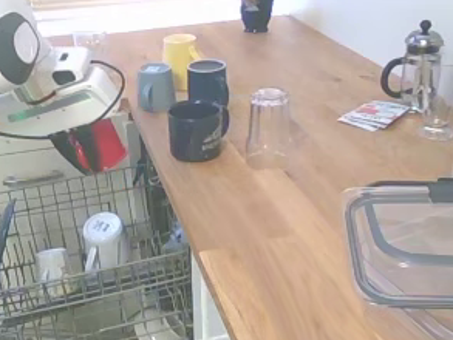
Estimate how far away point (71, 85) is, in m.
0.872
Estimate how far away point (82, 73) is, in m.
0.858
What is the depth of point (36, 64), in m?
0.852
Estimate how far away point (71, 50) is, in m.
0.894
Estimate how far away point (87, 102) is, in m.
0.898
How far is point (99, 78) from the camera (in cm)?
88.6
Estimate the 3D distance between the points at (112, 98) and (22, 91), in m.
0.129
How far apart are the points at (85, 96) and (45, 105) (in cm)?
6.7
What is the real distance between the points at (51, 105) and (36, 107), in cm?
2.5
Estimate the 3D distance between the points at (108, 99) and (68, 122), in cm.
8.1
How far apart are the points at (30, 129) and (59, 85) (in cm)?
11.2
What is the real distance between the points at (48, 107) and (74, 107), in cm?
4.2
